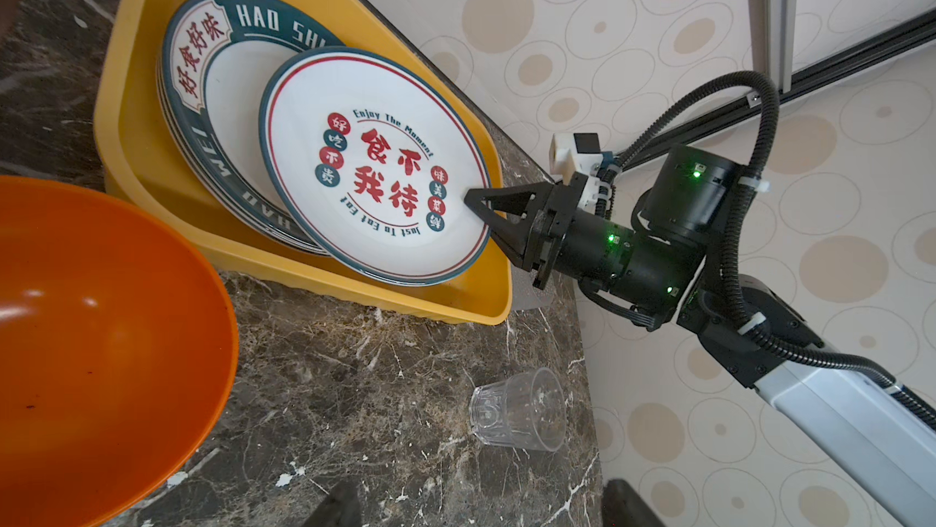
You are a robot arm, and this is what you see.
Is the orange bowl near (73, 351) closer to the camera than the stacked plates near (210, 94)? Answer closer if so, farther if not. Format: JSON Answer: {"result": "closer"}
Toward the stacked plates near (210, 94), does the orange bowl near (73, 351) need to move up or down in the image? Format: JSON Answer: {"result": "up"}
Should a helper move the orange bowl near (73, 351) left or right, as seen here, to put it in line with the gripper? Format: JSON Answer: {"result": "right"}
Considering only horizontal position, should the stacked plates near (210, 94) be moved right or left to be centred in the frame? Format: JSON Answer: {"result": "right"}
